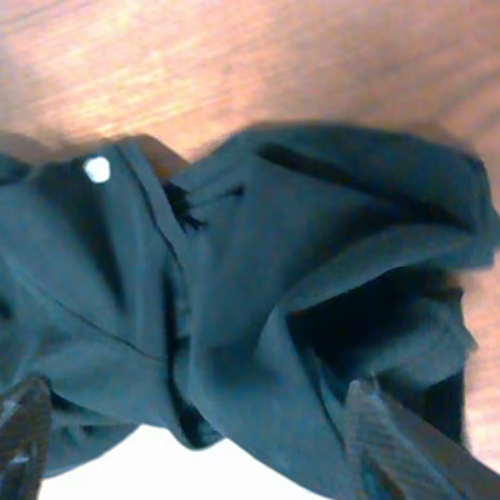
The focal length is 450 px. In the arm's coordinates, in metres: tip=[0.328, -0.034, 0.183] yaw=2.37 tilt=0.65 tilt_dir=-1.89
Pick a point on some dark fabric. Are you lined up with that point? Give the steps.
Dark fabric: pixel (240, 314)
Spot straight below the gripper: (281, 362)
Gap right in the image ~ -0.020 m
Gap up in the image ~ 0.022 m
Image right, in the arm's axes = (cos(yaw), sin(yaw)) = (cos(2.37), sin(2.37)) = (-0.717, 0.697)
Image up, in the arm's axes = (-sin(yaw), cos(yaw)) = (-0.697, -0.717)
Move = gap right * image right + gap up * image up = -0.020 * (-0.717, 0.697) + 0.022 * (-0.697, -0.717) = (-0.001, -0.030) m
New position = tip + move = (0.328, -0.034) + (-0.001, -0.030) = (0.327, -0.064) m
Length of the move = sqrt((-0.001)**2 + (-0.030)**2) = 0.030 m
Lined up (within 0.02 m)? 0.030 >= 0.02, so no
